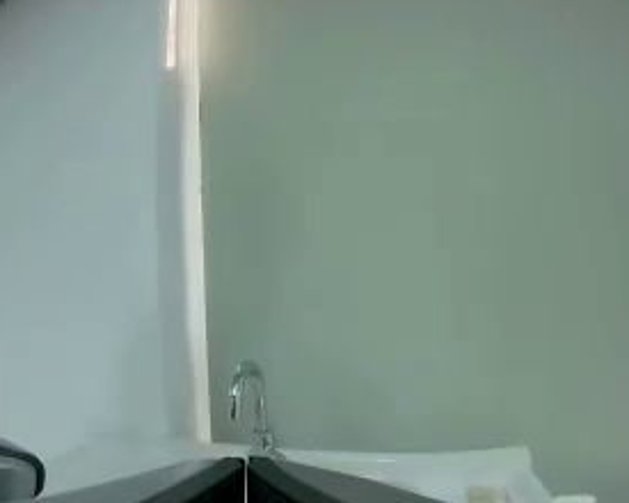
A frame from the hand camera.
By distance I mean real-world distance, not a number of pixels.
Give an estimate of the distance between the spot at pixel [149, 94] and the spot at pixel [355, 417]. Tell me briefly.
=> I'd say 94.5 cm.
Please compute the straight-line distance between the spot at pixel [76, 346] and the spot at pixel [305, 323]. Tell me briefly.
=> Around 60.7 cm.
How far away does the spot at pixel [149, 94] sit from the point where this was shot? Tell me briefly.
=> The depth is 79.4 cm.
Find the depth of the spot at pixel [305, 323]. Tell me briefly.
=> Somewhere near 80.4 cm.
